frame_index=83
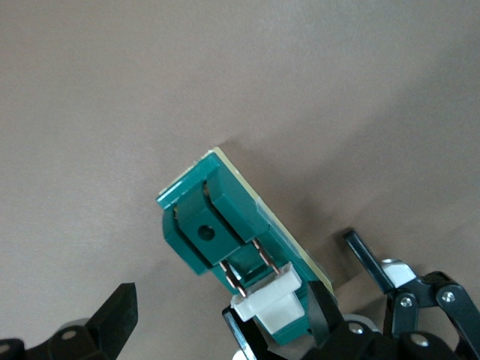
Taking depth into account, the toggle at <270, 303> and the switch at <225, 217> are 2.1in apart.
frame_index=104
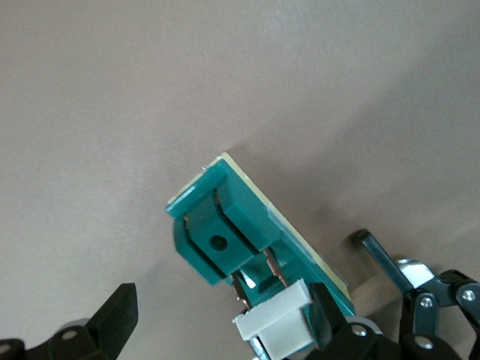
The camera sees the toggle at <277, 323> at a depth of 5.8in.
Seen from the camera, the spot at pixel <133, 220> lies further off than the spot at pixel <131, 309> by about 2.0in.
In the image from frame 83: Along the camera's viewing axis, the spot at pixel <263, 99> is 6.7in out.
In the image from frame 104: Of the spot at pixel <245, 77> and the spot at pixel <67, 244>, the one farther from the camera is the spot at pixel <67, 244>.
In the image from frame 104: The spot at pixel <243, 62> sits 6.4in from the camera.
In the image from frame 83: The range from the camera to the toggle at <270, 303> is 5.9in.
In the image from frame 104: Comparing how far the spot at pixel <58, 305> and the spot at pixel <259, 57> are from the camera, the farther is the spot at pixel <58, 305>.
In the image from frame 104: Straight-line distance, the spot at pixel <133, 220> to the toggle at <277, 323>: 4.4in.
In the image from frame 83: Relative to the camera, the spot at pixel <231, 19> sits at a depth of 6.3in.
